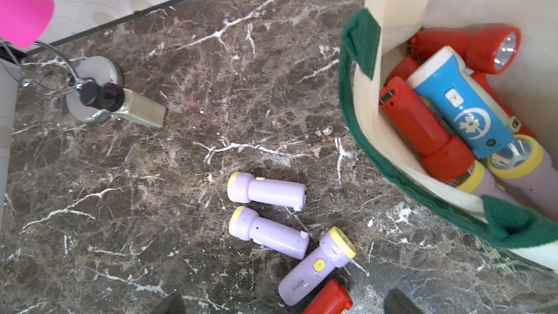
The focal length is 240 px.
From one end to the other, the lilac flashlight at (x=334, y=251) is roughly 4.8 in.
